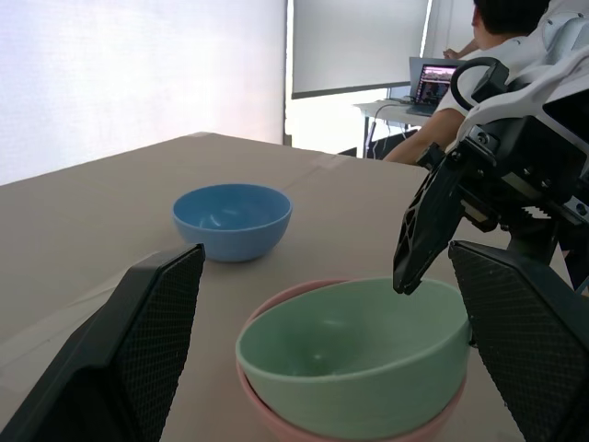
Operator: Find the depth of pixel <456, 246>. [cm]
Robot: 10.1
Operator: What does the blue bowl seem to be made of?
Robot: Smooth plastic, by the look of it
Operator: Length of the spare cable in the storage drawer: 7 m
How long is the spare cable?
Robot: 7 m
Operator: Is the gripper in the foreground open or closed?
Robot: The gripper is open.
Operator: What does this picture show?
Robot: A robot's wrist view of a table with a blue bowl and a green bowl tilted in a pink one, with another robot arm at the right and a person near a laptop in the background.
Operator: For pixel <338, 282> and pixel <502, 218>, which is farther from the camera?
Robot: pixel <338, 282>
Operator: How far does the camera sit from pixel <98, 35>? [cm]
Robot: 81.5
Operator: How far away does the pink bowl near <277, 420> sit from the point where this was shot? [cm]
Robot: 18.4
